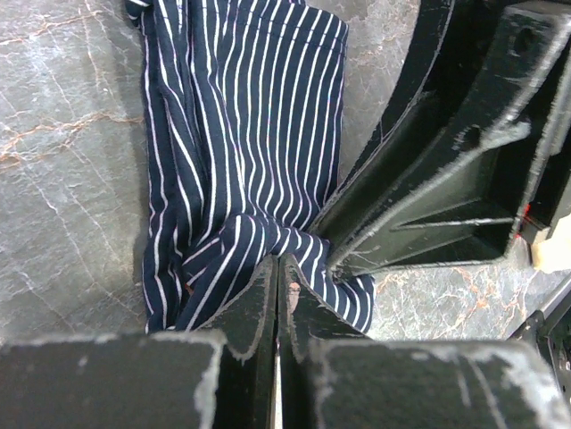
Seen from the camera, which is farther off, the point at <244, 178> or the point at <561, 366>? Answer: My answer is the point at <561, 366>.
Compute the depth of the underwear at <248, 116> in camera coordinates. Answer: Somewhere near 16.9 cm.
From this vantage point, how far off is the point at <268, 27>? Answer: Somewhere near 17.8 cm.
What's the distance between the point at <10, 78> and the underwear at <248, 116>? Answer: Straight line: 8.6 cm.
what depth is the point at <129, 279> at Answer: I'd say 13.9 cm.
